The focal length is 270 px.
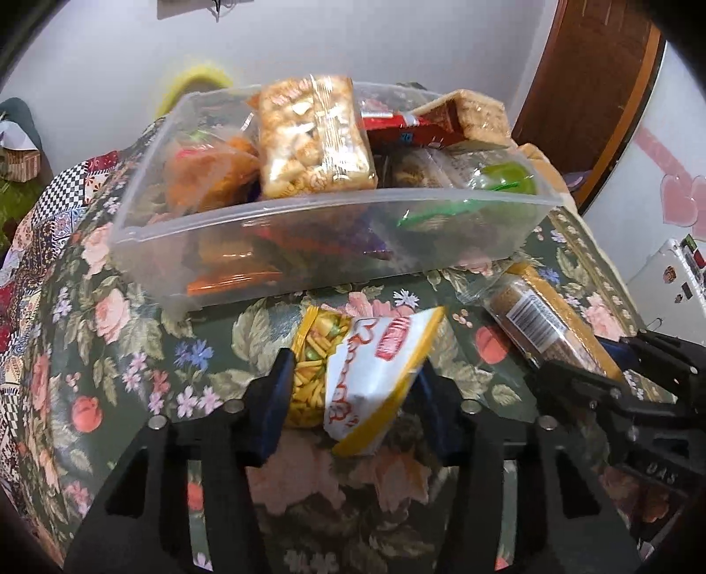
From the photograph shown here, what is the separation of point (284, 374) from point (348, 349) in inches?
1.08

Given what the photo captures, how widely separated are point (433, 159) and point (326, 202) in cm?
9.1

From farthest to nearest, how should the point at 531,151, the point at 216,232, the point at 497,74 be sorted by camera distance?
the point at 497,74 > the point at 531,151 > the point at 216,232

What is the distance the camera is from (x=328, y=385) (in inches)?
3.97

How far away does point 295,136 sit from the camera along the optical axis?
0.096 m

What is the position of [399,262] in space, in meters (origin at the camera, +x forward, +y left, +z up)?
(0.152, -0.026, 0.013)

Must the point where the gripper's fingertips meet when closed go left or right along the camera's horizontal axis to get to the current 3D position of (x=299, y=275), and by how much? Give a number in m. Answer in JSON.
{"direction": "left", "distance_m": 0.027}

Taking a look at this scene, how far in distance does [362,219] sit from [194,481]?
149 mm

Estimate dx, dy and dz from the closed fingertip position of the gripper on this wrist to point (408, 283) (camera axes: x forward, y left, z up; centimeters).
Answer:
(3.2, -3.3, 3.6)

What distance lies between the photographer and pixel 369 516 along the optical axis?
8.6 cm

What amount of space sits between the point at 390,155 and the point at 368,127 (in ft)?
0.106

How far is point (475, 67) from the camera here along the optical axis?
3.766 feet

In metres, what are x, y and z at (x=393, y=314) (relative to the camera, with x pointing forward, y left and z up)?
(0.149, -0.022, -0.016)

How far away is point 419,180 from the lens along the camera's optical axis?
0.143 meters

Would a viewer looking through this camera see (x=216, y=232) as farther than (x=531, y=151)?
No

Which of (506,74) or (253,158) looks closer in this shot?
(253,158)

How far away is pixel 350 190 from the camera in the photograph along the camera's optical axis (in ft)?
0.322

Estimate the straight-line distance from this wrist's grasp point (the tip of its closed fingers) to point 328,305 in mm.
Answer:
33

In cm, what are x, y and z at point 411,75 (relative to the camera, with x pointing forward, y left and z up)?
(113.3, -31.2, 114.3)

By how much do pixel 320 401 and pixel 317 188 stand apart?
0.268ft

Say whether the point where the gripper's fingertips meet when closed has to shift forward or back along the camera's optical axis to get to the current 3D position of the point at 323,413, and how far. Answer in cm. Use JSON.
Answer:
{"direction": "back", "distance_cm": 3.1}

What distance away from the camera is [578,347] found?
10.1 centimetres

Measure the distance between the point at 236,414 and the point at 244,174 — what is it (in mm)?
97

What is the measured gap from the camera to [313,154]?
96 millimetres

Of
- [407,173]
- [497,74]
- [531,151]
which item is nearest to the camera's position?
[407,173]

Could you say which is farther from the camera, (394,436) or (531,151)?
(531,151)

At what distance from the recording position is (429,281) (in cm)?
16.6
